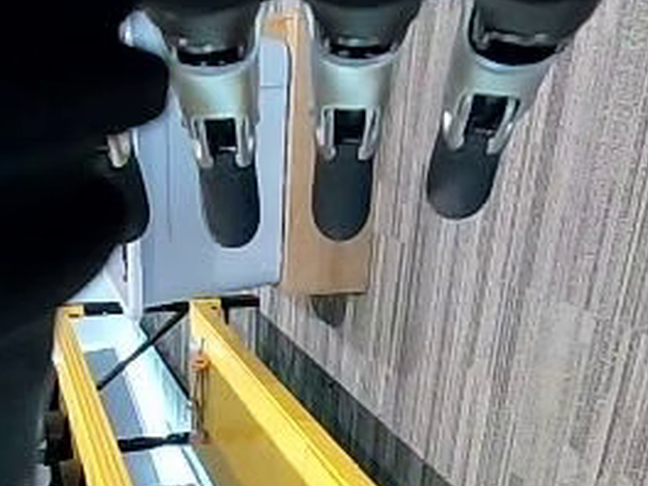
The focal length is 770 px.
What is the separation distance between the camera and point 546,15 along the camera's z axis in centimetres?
11.4

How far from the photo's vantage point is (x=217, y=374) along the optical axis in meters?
1.368

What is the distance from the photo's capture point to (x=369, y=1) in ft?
0.278

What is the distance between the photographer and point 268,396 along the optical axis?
1.186 metres

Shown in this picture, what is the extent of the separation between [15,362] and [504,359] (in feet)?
3.030

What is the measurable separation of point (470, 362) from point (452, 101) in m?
0.872

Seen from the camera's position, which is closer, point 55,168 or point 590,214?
point 55,168

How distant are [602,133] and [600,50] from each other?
0.081 meters

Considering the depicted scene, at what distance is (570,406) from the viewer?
84.7cm

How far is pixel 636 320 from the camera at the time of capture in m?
0.777

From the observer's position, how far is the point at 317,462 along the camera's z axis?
1027 mm

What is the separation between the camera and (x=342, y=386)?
128.6 centimetres

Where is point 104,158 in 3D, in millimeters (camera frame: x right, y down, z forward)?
(-18, -7, 65)

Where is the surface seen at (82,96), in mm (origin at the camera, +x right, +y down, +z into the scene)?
(-17, -10, 57)

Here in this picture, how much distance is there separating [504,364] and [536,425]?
3.36 inches

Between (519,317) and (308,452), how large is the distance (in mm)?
347

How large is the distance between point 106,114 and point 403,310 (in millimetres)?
1085

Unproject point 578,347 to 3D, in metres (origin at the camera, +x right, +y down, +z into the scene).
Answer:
(0.268, 0.113, 0.839)

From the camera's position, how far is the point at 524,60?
137 millimetres
